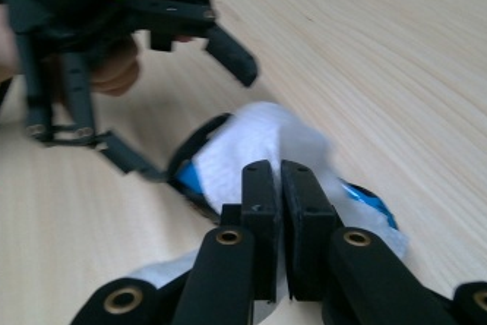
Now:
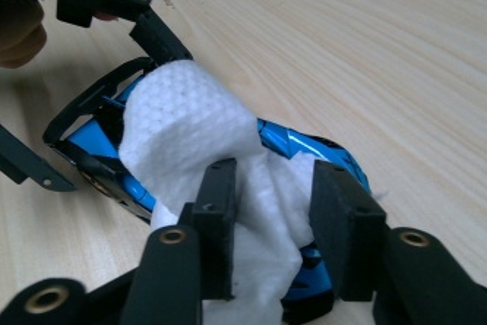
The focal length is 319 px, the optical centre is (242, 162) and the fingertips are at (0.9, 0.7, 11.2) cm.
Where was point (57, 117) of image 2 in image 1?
[172, 158]
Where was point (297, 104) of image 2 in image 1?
[337, 144]
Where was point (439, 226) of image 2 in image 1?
[437, 250]
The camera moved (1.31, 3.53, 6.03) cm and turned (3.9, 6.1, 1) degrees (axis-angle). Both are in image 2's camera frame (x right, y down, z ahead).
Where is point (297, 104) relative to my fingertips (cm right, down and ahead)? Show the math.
Match in image 1: (337, 144)
Lens distortion: small
Corrected for the turn = (337, 144) rotated by (-3.9, -6.1, -1) degrees = (301, 165)
Shift in y = 165 - 104 = 61 px
Pixels from centre = 165 - 162 = 3 px
Depth = (focal length * move down - pixels from centre * move ahead) / shift = (319 * 3.53 - 3 * 6.03) / 61 = (1126.07 - 18.09) / 61 = 1107.98 / 61 = 18.2 cm
Right of the camera = (x - centre x) * depth / focal length = (297 - 242) * 18.2 / 319 = 3.1 cm
Down from the camera = (y - centre y) * depth / focal length = (104 - 162) * 18.2 / 319 = -3.3 cm
From the fingertips = (right, down, depth) - fingertips = (3.1, -3.3, 18.2) - (0.9, 0.7, 11.2) = (2.2, -4.0, 7.0) cm
Would closing now pinch that exact spot? no
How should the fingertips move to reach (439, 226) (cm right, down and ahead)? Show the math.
Match in image 1: (437, 250)
Lens distortion: small
Corrected for the turn = (437, 250) rotated by (-3.9, -6.1, -1) degrees = (398, 265)
Shift in x = 398 - 439 = -41 px
Pixels from centre = 398 - 242 = 156 px
Depth = (focal length * move right - pixels from centre * move ahead) / shift = (319 * 1.31 - 156 * 6.03) / (-41) = (417.89 - 940.68) / (-41) = -522.79 / (-41) = 12.8 cm
Right of the camera = (x - centre x) * depth / focal length = (439 - 242) * 12.8 / 319 = 7.9 cm
Down from the camera = (y - centre y) * depth / focal length = (226 - 162) * 12.8 / 319 = 2.6 cm
From the fingertips = (right, down, depth) - fingertips = (7.9, 2.6, 12.8) - (0.9, 0.7, 11.2) = (7.0, 1.9, 1.6) cm
Would closing now pinch that exact spot? no
